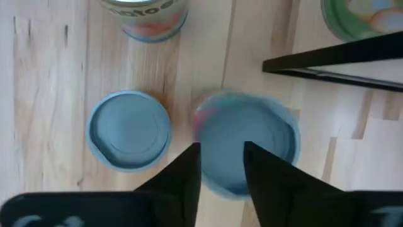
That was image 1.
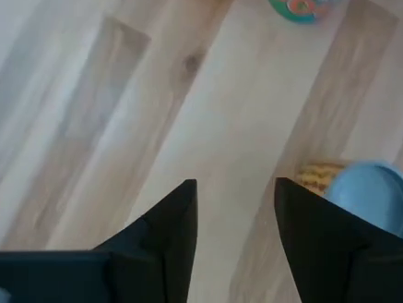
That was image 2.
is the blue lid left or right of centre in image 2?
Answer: Right
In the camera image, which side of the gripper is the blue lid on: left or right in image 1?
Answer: Left
